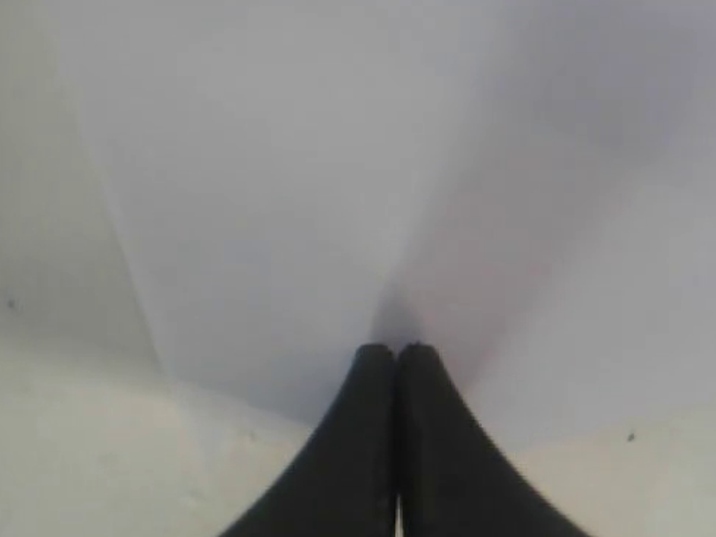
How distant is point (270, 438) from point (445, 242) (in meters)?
0.045

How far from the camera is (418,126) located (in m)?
0.116

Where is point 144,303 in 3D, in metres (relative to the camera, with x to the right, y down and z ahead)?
(-0.035, 0.006, 0.121)

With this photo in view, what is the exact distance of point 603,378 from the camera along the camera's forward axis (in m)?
0.127

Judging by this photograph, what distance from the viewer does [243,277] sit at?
0.397 ft

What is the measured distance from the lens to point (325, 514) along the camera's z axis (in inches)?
2.90

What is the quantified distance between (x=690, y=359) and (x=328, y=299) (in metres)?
0.064

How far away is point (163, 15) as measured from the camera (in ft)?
0.362

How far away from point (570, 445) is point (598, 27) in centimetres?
7.2

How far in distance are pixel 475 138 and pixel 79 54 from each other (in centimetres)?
6.3

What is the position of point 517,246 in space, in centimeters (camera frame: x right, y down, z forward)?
(2.7, -0.4, 12.1)

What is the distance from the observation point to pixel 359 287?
122 millimetres

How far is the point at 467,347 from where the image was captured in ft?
0.411

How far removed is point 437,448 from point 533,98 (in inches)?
2.37

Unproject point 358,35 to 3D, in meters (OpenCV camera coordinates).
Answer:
(0.000, -0.037, 0.112)

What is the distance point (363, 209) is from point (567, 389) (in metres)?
0.048

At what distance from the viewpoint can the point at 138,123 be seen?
114mm

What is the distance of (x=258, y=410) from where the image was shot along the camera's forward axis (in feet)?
0.415
